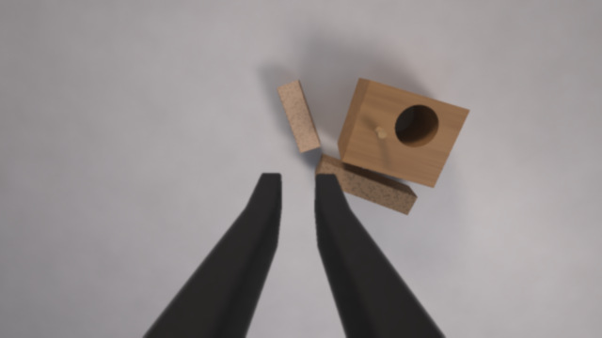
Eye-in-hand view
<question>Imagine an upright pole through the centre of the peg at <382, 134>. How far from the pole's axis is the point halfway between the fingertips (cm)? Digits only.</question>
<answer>5.6</answer>
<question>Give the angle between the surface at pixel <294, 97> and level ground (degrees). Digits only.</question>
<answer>0</answer>
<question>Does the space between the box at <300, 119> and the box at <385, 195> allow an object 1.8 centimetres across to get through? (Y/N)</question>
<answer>N</answer>
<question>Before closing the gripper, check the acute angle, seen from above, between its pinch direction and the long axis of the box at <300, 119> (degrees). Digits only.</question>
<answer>70</answer>
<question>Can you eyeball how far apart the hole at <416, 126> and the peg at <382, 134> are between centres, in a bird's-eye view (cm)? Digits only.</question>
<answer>2.9</answer>
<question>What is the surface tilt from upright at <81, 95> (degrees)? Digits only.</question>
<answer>90</answer>
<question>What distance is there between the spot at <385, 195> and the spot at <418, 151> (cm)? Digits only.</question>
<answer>6.4</answer>
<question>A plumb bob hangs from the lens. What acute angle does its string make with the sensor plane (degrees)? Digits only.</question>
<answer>71</answer>
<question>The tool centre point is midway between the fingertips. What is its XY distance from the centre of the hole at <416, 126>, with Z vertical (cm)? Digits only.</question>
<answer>8.5</answer>
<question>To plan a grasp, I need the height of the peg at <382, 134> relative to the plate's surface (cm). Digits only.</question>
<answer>1.4</answer>
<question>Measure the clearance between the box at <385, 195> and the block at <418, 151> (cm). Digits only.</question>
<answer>1.5</answer>
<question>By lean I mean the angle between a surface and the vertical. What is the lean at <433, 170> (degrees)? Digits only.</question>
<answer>90</answer>
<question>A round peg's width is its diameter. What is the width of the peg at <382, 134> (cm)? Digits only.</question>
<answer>0.7</answer>
